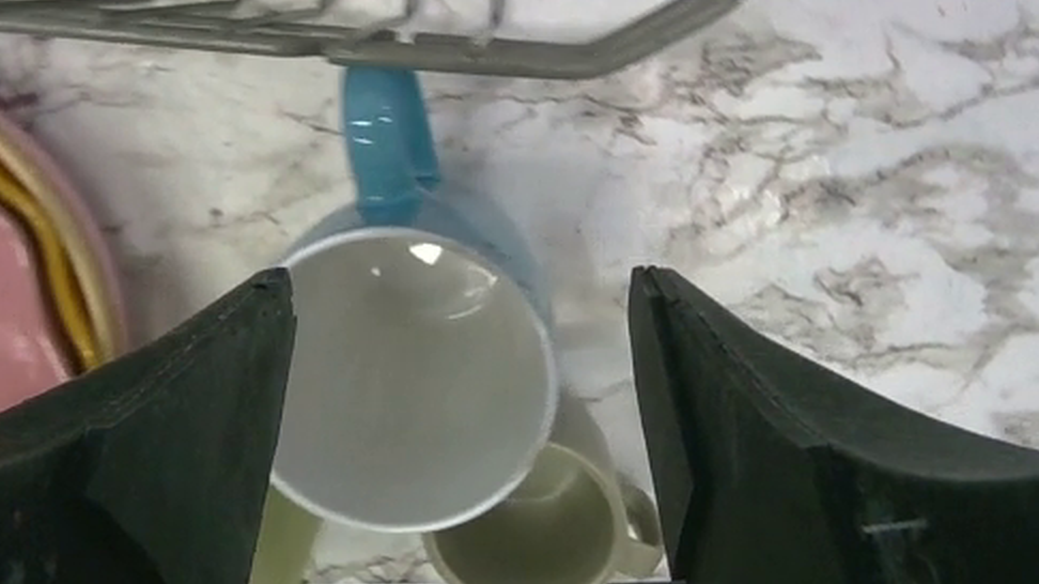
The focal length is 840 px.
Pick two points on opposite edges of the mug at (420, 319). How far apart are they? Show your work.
True size ≈ 11.8 cm
Opposite edges: (411, 532), (429, 120)
Size in the image = √((429 − 411)² + (532 − 120)²) = 412 px
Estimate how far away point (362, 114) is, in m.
0.204
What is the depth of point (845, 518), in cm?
6.1
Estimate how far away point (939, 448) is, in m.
0.068
